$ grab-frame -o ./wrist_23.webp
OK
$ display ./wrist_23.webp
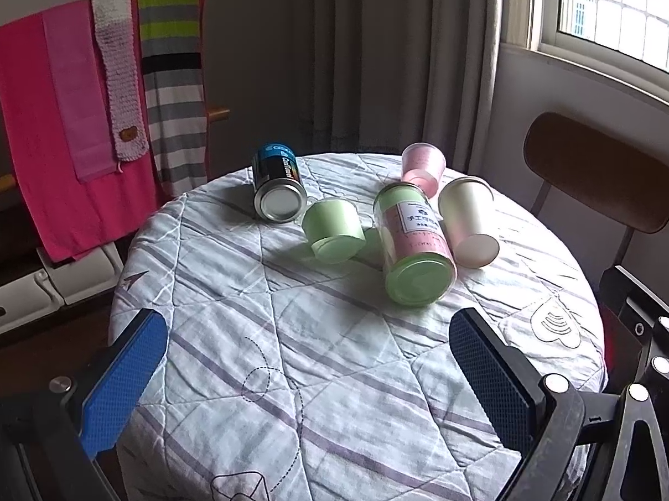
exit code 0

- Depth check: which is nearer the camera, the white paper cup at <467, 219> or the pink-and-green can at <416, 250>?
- The pink-and-green can.
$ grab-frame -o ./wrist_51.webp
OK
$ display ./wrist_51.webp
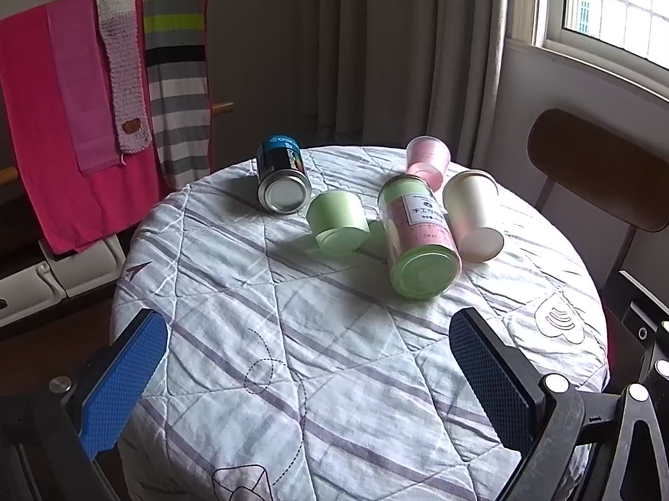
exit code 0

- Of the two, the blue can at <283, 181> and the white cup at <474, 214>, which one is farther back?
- The blue can.
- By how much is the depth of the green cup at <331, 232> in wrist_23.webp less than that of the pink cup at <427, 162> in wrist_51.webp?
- 0.101 metres.
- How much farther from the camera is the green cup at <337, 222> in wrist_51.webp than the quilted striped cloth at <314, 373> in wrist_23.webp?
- 0.087 metres.
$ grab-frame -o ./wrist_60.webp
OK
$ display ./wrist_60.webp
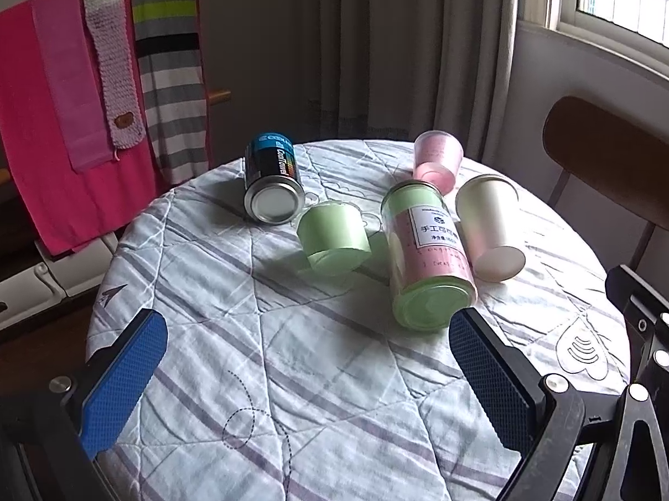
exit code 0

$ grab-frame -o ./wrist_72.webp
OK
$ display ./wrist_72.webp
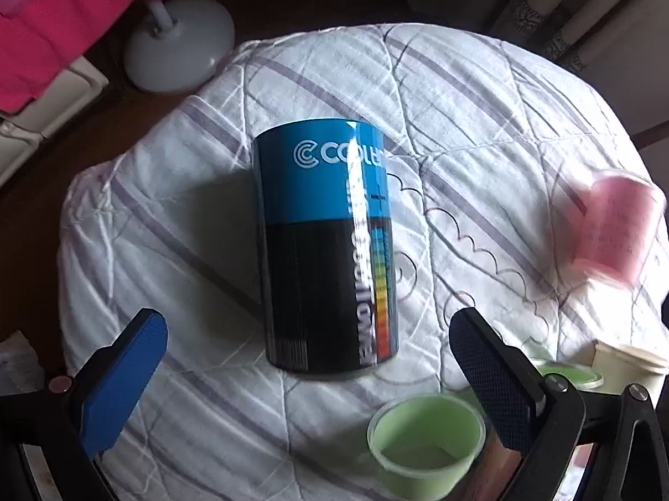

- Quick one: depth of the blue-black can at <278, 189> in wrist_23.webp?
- Approximately 0.395 metres.
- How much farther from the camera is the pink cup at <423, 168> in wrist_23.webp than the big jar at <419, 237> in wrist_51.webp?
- 0.153 metres.
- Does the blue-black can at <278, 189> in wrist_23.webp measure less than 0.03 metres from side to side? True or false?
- False.
